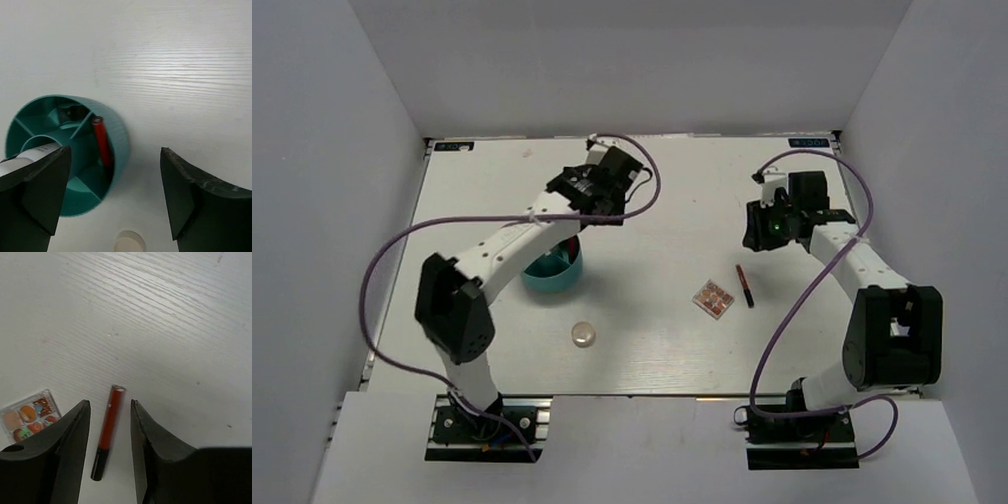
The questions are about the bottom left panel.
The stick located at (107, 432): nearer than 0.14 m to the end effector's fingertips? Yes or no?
Yes.
